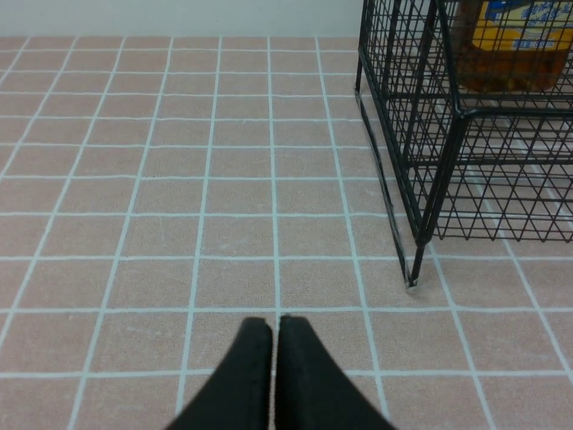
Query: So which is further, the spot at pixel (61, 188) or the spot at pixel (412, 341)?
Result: the spot at pixel (61, 188)
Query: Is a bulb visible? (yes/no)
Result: no
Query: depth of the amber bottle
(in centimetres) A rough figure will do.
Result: about 39 cm
